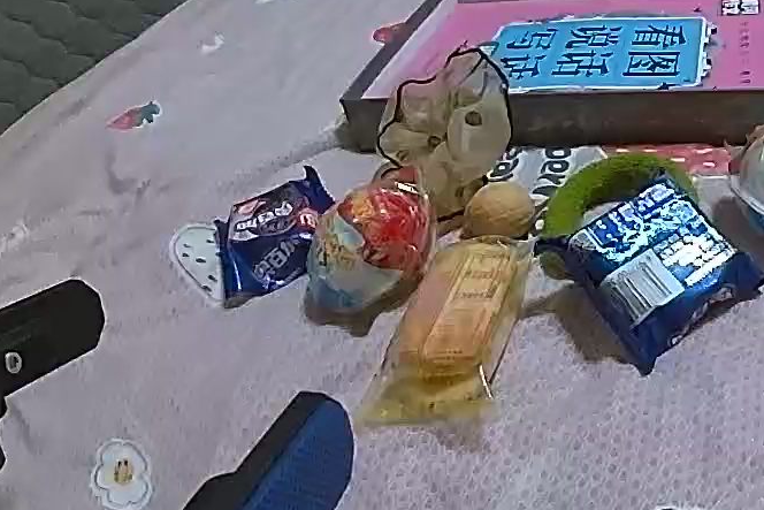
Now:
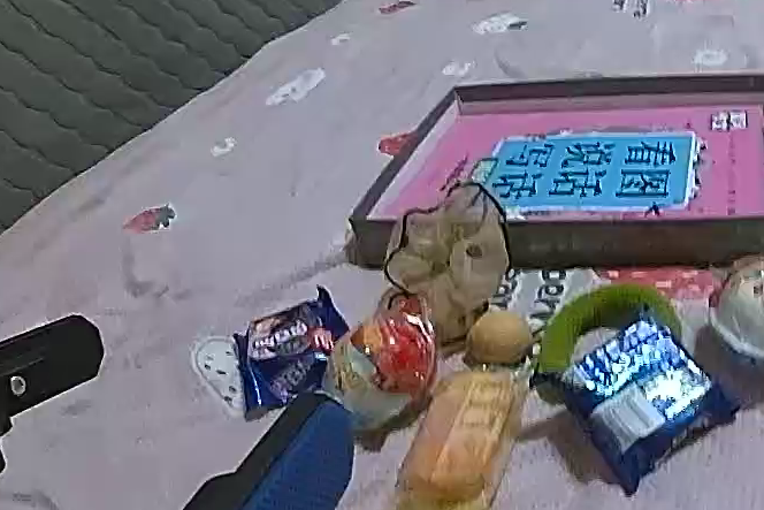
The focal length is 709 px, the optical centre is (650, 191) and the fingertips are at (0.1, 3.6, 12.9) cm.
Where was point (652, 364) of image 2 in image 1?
[670, 229]
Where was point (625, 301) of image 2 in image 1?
[637, 170]
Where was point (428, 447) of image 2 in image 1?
[419, 322]
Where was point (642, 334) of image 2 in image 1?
[658, 197]
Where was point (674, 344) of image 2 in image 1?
[693, 209]
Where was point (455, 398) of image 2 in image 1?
[450, 271]
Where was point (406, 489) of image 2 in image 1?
[395, 368]
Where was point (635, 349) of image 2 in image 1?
[651, 213]
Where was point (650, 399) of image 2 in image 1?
[668, 265]
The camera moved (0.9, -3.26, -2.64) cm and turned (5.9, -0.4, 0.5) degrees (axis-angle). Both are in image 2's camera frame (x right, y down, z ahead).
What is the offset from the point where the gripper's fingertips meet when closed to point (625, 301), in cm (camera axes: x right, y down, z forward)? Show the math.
Match in image 1: (637, 170)
Lens distortion: small
Without the rotation = (637, 170) rotated by (-5.9, 0.4, -0.5) degrees = (642, 243)
Disparity in y = 243 - 301 = -58 px
Pixels from centre = 243 - 191 = 52 px
Depth = (focal length · move down - pixels from centre · move ahead) / disparity = (709 · (-3.26) - 52 · (-2.64)) / (-58) = (-2311.34 - (-137.28)) / (-58) = -2174.06 / (-58) = 37.5 cm
Right of the camera = (x - centre x) · depth / focal length = (625 - 650) · 37.5 / 709 = -1.3 cm
Down from the camera = (y - centre y) · depth / focal length = (301 - 191) · 37.5 / 709 = 5.8 cm
From the fingertips = (right, down, depth) - fingertips = (-1.3, 5.8, 37.5) - (0.1, 3.6, 12.9) = (-1.4, 2.2, 24.6) cm
Between the fingers? no
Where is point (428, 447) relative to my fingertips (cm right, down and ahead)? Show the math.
Match in image 1: (419, 322)
Lens distortion: too large to triangulate
Estimated depth ≈ 27.5 cm
Right of the camera ≈ -9.4 cm
Down from the camera ≈ 10.8 cm
From the fingertips = (right, down, depth) - fingertips = (-9.4, 10.8, 27.5) - (0.1, 3.6, 12.9) = (-9.5, 7.2, 14.6) cm
Between the fingers? no
